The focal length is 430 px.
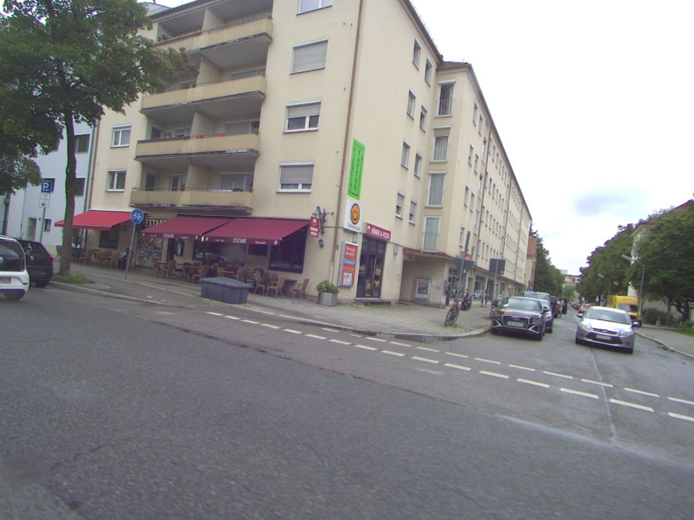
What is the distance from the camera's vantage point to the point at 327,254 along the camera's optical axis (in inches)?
735

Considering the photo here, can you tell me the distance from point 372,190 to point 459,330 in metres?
8.03

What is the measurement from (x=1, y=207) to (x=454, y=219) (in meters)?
35.5

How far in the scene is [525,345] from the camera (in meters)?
13.9

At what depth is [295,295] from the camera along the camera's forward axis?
19.3 meters

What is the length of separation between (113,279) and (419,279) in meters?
17.0

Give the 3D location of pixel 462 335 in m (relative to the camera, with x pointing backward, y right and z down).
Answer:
(-14.46, 3.84, 2.44)

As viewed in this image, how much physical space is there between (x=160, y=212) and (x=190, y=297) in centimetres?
1147

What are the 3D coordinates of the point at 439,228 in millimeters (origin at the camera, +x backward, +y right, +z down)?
(-26682, 5658, -1860)

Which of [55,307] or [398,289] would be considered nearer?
[55,307]

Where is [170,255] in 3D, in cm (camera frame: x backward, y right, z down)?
(-2422, -1018, -28)

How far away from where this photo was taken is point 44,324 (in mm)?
7494

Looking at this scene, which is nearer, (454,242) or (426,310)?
(426,310)

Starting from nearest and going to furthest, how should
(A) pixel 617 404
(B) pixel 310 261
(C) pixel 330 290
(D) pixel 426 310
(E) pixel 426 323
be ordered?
(A) pixel 617 404 < (E) pixel 426 323 < (C) pixel 330 290 < (B) pixel 310 261 < (D) pixel 426 310

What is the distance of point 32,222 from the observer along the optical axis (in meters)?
31.3

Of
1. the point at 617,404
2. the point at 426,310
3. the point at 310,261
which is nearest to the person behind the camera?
the point at 617,404

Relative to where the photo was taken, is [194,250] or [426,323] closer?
[426,323]

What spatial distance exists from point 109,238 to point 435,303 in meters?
20.7

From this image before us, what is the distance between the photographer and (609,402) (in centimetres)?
724

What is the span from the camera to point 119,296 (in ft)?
43.2

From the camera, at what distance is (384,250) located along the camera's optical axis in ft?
74.4

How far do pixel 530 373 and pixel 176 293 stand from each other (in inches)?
463

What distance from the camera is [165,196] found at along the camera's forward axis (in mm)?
23371
